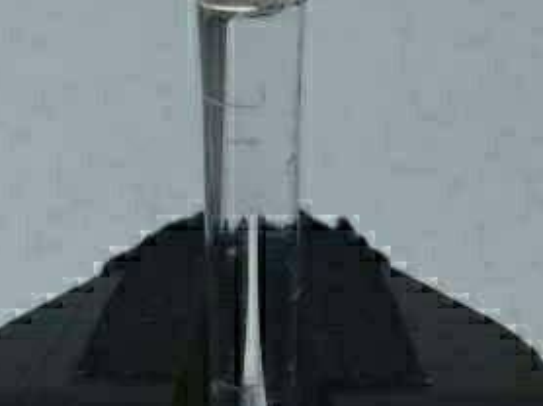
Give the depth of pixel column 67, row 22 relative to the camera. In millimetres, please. 400
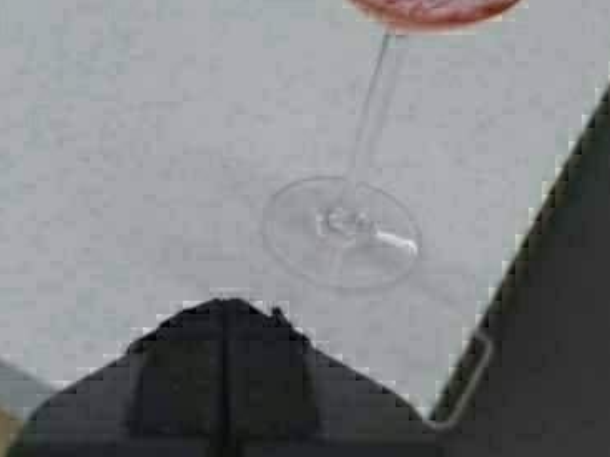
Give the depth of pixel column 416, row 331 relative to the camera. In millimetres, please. 445
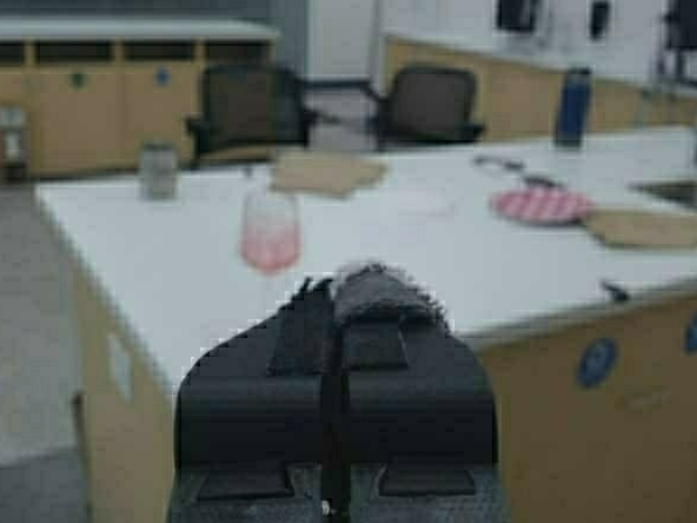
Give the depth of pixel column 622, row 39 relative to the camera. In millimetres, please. 4711
